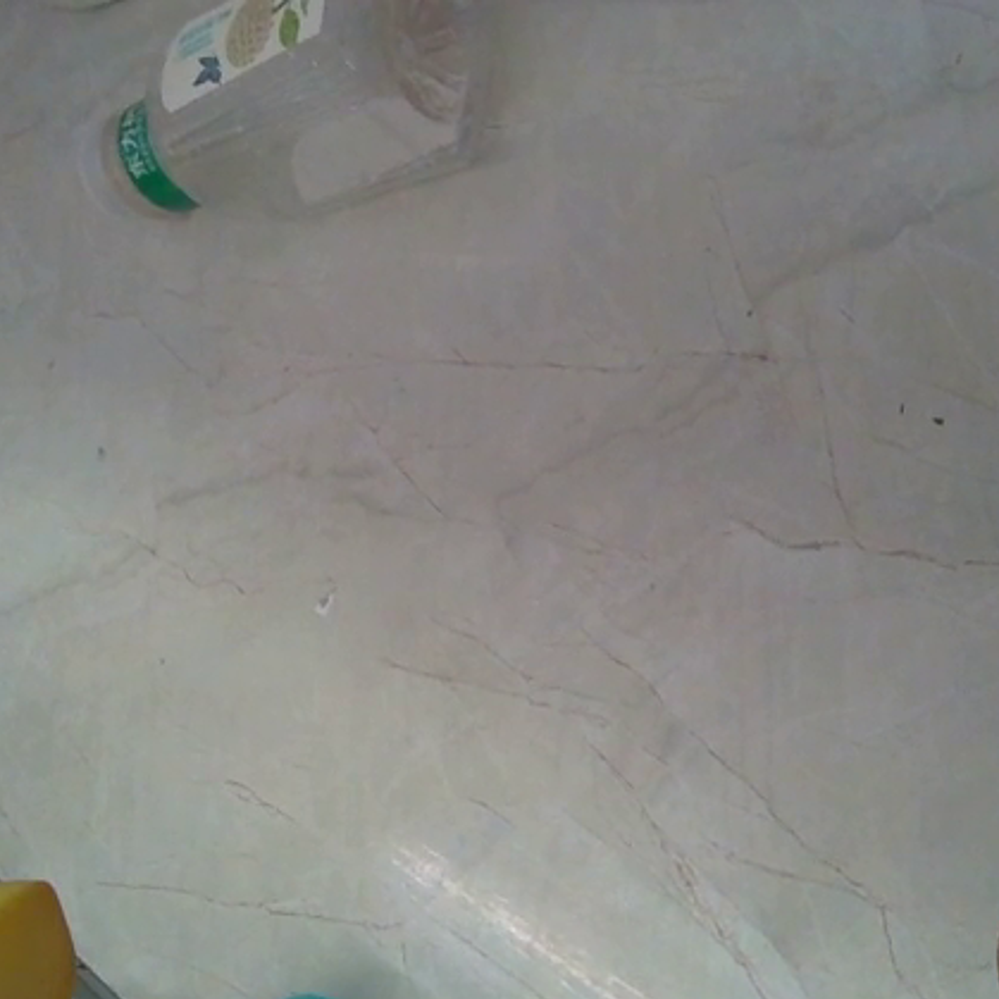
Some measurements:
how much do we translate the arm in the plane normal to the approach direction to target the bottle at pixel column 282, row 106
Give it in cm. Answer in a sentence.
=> For the TCP to aim directly at the bottle at pixel column 282, row 106, the required in-plane correction is 7.3 cm to the left and 7.5 cm up.
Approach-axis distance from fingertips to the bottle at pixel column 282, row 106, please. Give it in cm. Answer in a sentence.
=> The along-axis distance from the fingertips to the bottle at pixel column 282, row 106 works out to 24.2 cm.
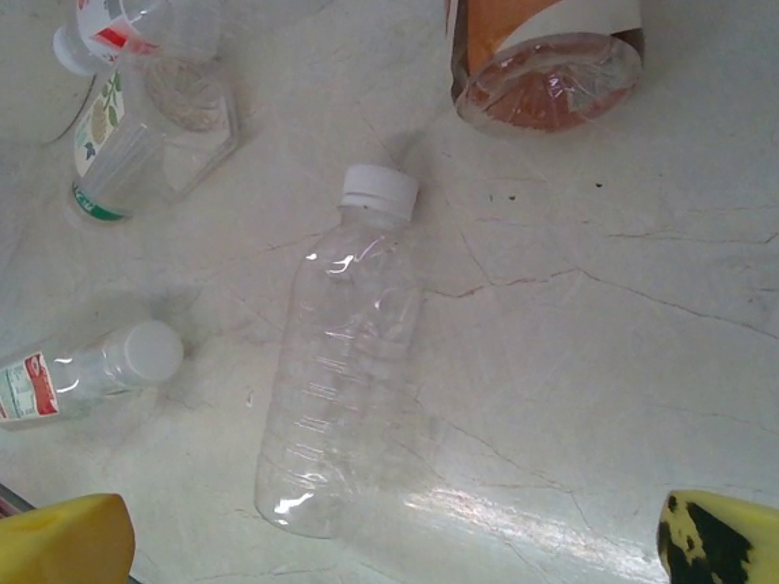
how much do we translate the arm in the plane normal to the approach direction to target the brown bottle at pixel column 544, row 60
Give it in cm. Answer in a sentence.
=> For the TCP to aim directly at the brown bottle at pixel column 544, row 60, the required in-plane correction is 4.3 cm to the right and 7.2 cm up.
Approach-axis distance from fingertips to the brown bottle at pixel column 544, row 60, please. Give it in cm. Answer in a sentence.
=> The along-axis distance from the fingertips to the brown bottle at pixel column 544, row 60 works out to 10.1 cm.
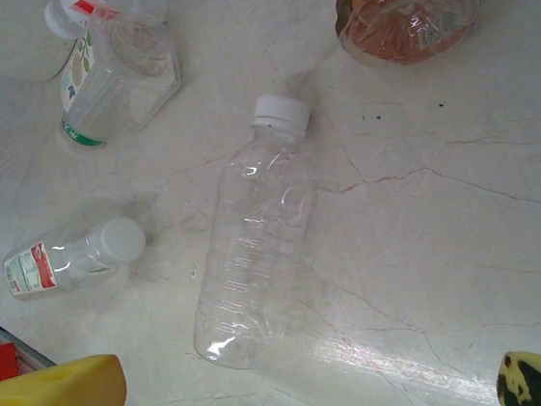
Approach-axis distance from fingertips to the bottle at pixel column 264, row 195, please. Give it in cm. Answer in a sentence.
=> The along-axis distance from the fingertips to the bottle at pixel column 264, row 195 works out to 16.4 cm.
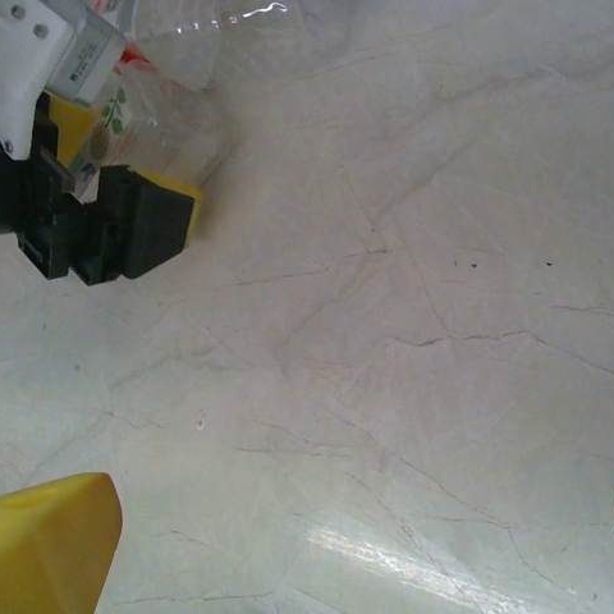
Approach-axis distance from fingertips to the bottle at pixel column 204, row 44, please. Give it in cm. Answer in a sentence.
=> The along-axis distance from the fingertips to the bottle at pixel column 204, row 44 works out to 30.9 cm.
